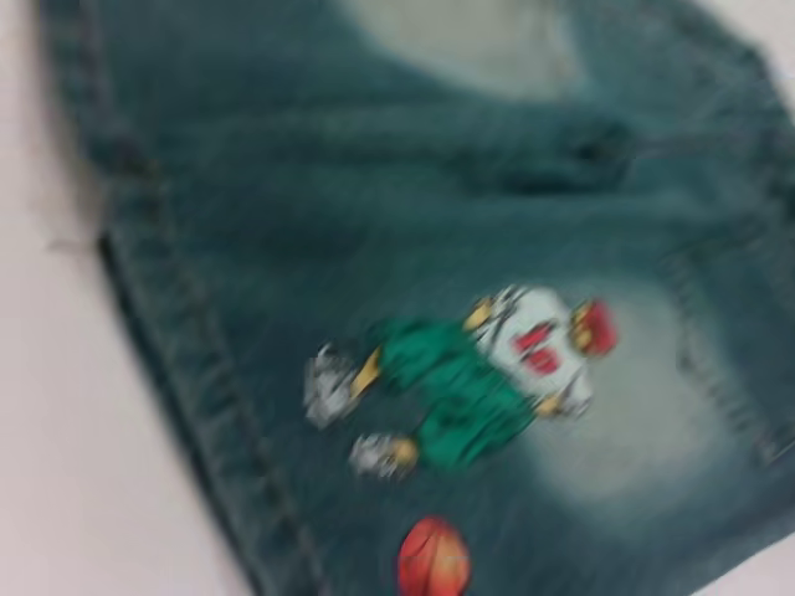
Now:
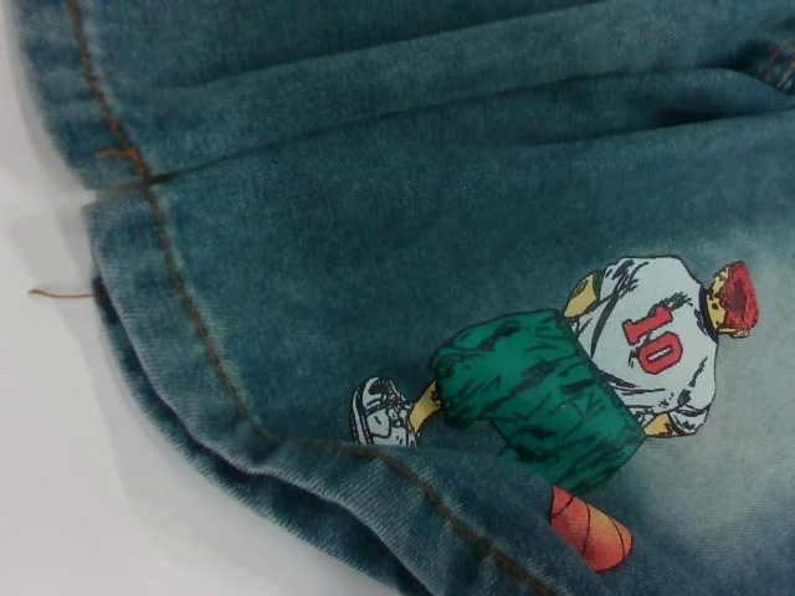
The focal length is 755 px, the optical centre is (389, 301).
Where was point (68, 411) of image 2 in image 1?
[74, 342]
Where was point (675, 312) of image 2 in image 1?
[552, 332]
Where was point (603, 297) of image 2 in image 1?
[495, 315]
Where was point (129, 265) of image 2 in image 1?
[131, 231]
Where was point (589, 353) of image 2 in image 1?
[487, 354]
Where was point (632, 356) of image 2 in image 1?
[521, 360]
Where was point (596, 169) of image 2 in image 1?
[481, 215]
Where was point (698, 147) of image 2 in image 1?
[555, 209]
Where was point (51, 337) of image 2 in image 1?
[63, 283]
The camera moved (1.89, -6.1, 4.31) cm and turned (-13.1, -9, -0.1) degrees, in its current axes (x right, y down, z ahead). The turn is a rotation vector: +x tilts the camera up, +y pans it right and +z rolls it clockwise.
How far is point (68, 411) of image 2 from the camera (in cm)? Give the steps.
Same point in image 1: (74, 342)
Lens distortion: small
Without the rotation = (74, 342) rotated by (13.1, 9, 0.1) degrees = (203, 170)
Shift in y = 170 - 411 = -241 px
Pixels from centre = 170 - 301 = -131 px
Depth = (focal length × move down - pixels from centre × move ahead) / shift = (755 × (-6.1) - (-131) × 4.31) / (-241) = (-4605.5 - (-564.61)) / (-241) = -4040.89 / (-241) = 16.8 cm
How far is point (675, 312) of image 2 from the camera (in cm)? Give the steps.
Same point in image 1: (552, 332)
Lens distortion: small
Without the rotation = (552, 332) rotated by (13.1, 9, 0.1) degrees = (686, 155)
Shift in y = 155 - 312 = -157 px
Pixels from centre = 155 - 301 = -146 px
Depth = (focal length × move down - pixels from centre × move ahead) / shift = (755 × (-6.1) - (-146) × 4.31) / (-157) = (-4605.5 - (-629.26)) / (-157) = -3976.24 / (-157) = 25.3 cm
